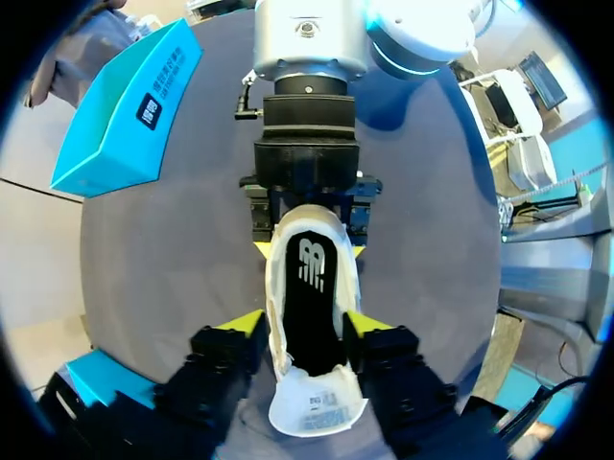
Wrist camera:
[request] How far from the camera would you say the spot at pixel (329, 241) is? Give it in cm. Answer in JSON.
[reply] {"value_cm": 22.4}
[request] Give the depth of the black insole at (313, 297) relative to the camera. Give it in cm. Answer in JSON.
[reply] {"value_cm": 22.6}
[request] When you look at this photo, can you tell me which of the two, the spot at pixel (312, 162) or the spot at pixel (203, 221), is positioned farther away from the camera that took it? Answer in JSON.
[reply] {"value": "spot at pixel (203, 221)"}
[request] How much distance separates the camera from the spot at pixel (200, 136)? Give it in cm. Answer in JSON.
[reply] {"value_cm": 28.2}
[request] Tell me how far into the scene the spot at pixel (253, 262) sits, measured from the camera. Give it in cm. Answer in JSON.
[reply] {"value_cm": 26.5}
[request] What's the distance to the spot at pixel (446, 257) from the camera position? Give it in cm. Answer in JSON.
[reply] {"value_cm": 26.2}
